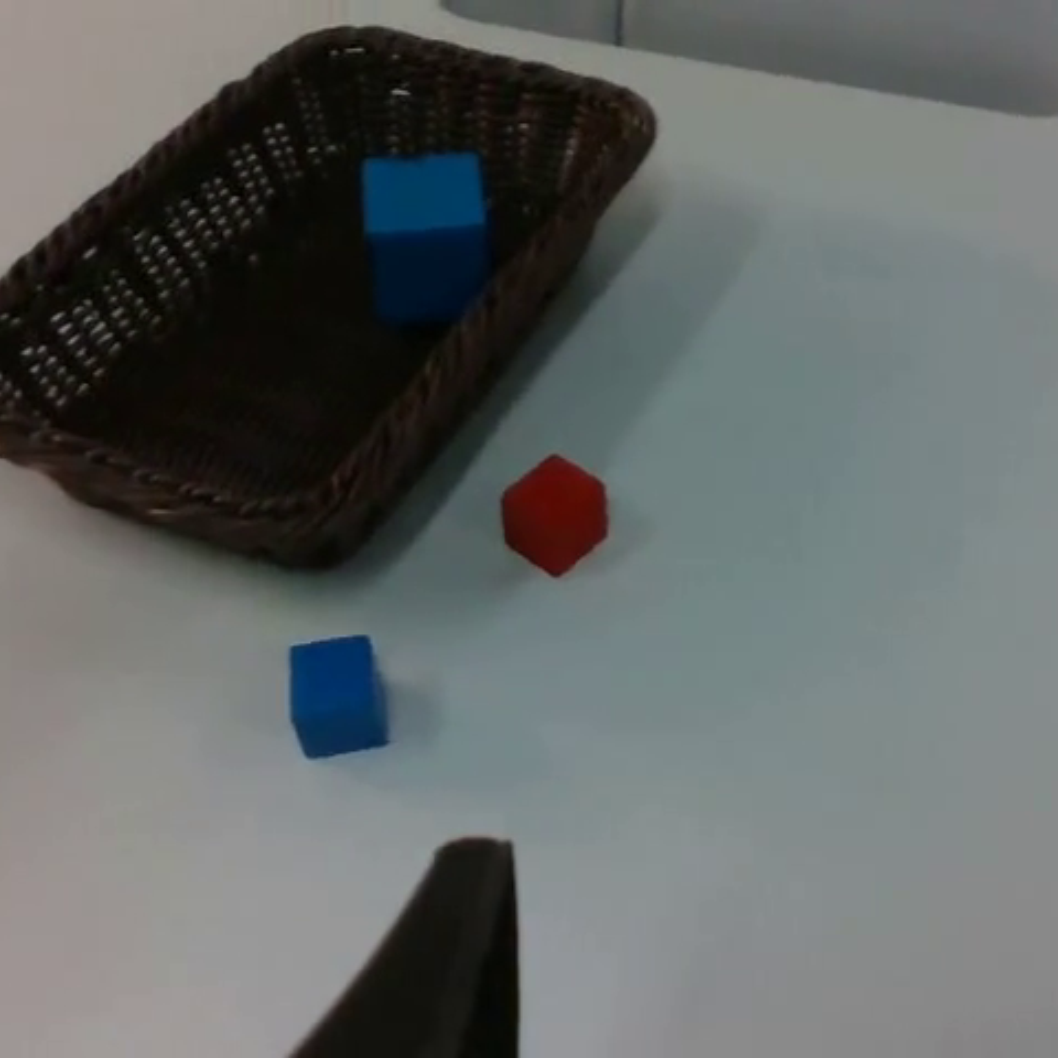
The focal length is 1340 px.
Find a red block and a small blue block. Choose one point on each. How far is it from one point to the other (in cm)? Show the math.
Red block: pixel (552, 514), depth ~ 49.7 cm
Small blue block: pixel (333, 697), depth ~ 44.5 cm
Offset in the image plane ~ 9.5 cm
Depth offset = 49.7 - 44.5 = 5.2 cm
Straight-line distance = sqrt(offset in the image plane**2 + depth offset**2) = sqrt(9.5**2 + 5.2**2) = 10.8 cm
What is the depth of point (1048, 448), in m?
0.55
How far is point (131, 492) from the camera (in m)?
0.47
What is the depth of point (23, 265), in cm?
53.9
